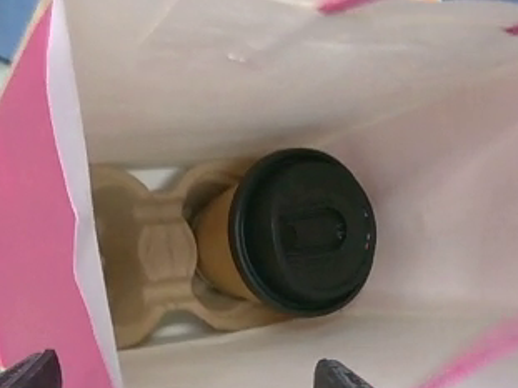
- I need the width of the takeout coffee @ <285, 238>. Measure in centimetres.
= 9.4
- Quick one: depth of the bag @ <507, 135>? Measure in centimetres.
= 28.8
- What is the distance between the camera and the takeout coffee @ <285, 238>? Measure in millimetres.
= 333
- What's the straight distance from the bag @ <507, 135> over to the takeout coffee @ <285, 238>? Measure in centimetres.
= 11.2
